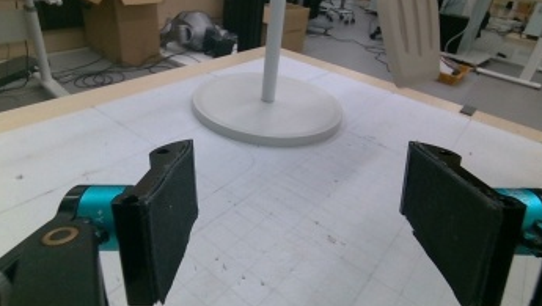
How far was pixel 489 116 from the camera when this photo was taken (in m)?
0.584

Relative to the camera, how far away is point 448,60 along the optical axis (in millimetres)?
3065

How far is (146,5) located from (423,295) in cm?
238.8

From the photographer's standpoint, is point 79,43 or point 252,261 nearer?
point 252,261

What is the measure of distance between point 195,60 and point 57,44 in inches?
38.01

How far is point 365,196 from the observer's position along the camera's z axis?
0.337 meters

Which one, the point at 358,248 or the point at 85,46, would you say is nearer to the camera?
the point at 358,248

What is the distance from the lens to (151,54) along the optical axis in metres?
2.365

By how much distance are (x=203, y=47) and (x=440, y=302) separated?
2.544 metres

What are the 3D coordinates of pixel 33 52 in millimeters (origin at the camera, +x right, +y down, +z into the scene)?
(-1429, -606, 2012)

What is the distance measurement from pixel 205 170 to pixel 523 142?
0.447 m

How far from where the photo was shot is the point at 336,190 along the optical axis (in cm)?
34.0

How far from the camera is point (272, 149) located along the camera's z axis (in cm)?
39.3

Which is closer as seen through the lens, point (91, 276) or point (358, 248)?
point (91, 276)

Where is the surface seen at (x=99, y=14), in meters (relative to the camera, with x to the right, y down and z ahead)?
(-1.133, -0.915, 2.215)

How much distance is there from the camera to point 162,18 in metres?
2.777

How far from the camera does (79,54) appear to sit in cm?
237.4
